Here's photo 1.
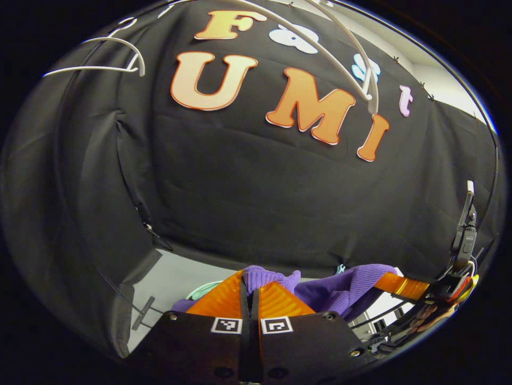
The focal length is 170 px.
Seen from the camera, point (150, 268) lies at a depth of 826 millimetres.
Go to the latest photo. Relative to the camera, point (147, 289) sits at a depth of 685 millimetres.
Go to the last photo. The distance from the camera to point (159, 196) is 797 millimetres.
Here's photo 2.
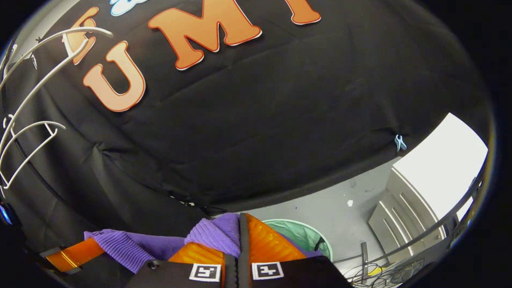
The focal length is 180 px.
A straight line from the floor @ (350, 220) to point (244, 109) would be 1071 millimetres long.
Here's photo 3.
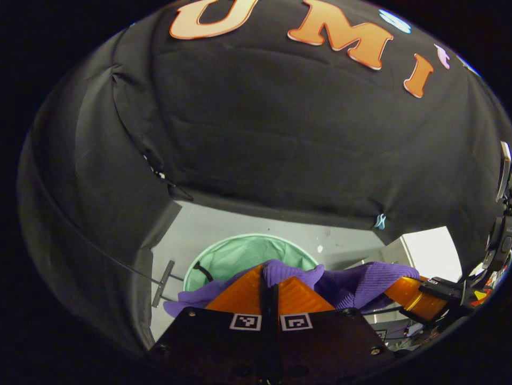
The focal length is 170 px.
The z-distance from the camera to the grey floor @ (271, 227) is 1002 millimetres.
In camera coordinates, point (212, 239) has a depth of 880 millimetres.
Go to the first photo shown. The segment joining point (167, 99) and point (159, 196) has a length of 554 millimetres.
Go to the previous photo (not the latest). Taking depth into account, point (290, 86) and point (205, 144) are 496 millimetres apart.
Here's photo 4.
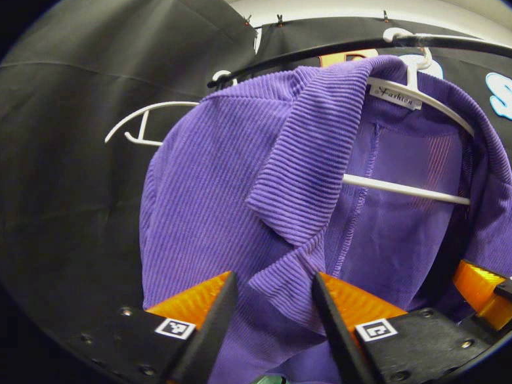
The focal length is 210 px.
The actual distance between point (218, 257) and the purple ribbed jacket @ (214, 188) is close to 56 millimetres.
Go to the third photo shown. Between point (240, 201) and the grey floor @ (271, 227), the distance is 258 millimetres.
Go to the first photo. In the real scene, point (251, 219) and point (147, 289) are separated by 798 millimetres, point to point.
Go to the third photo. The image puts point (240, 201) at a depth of 970 millimetres.
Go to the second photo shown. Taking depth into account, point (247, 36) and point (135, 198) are 1065 millimetres apart.
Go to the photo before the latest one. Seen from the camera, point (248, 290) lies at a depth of 108 millimetres.
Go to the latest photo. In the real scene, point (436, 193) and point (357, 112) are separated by 127 millimetres, point to point.
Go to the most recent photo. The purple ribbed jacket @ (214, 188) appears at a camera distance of 139 millimetres.
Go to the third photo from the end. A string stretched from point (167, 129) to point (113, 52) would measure 502 millimetres.
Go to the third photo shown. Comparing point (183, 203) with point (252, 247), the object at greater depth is point (183, 203).
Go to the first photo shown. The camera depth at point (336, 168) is 761 millimetres.
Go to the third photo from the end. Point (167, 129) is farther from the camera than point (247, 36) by 182 millimetres.
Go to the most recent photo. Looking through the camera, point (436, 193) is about 142 millimetres away.
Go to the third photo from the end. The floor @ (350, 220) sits 968 millimetres from the camera.
